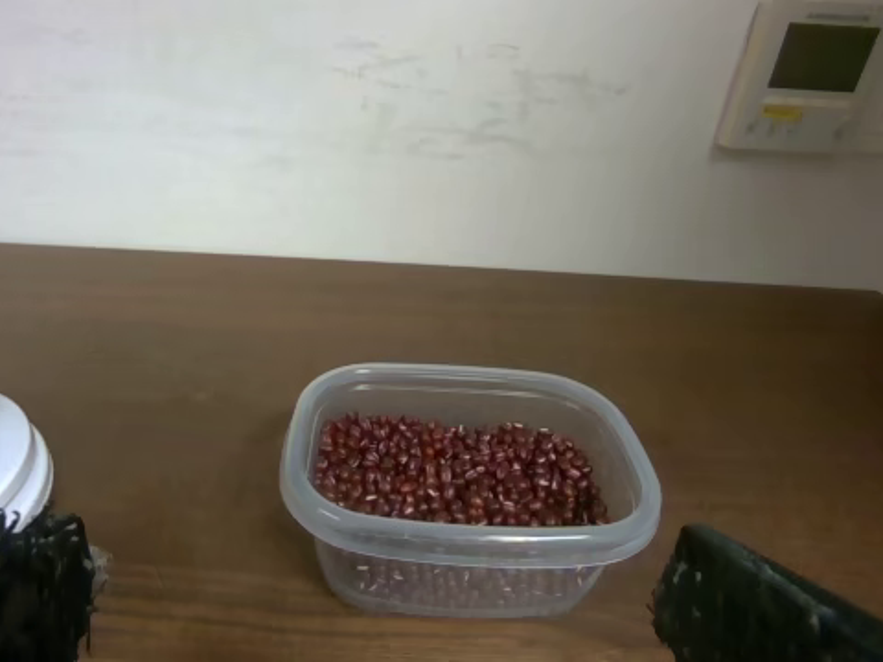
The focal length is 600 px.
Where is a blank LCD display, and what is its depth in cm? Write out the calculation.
Location: (825, 52)
Endpoints: (778, 55), (866, 60)
Apparent span = sqrt((866 - 778)^2 + (60 - 55)^2) = 88 px
True span: about 8.0 cm
Distance from the camera = focal length * true span / apparent span = 600 * 8.0 / 88 = 54.5 cm
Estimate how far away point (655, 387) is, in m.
0.454
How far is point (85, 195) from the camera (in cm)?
59.4
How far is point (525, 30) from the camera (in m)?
0.522
